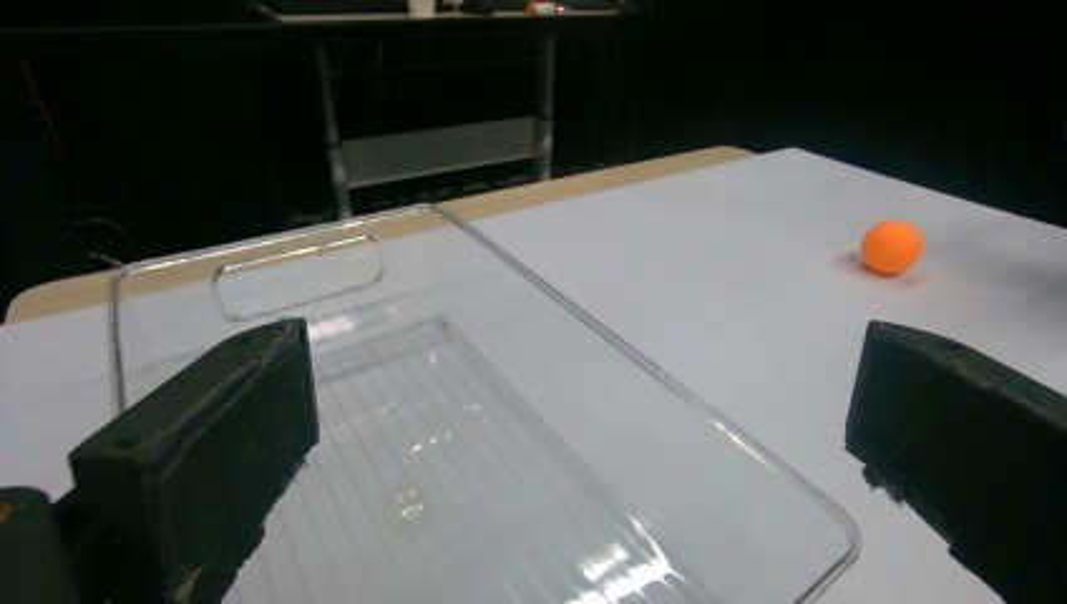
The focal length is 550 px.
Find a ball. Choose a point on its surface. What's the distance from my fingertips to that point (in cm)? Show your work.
Where the fingertips would meet: at (580, 338), depth ≈ 11.4 cm
Ball: at (889, 247), depth ≈ 40.4 cm
Ahead = object depth - fingertip depth = 40.4 - 11.4 = 29.0 cm
Right of the fingertips ≈ 25.6 cm
Down from the fingertips ≈ -4.8 cm
Total distance = sqrt(ahead^2 + right^2 + down^2) = sqrt(29.0^2 + 25.6^2 + (-4.8)^2) = 39.0 cm
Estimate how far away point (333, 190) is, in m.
1.663
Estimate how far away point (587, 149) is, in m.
2.363
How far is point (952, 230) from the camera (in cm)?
49.8
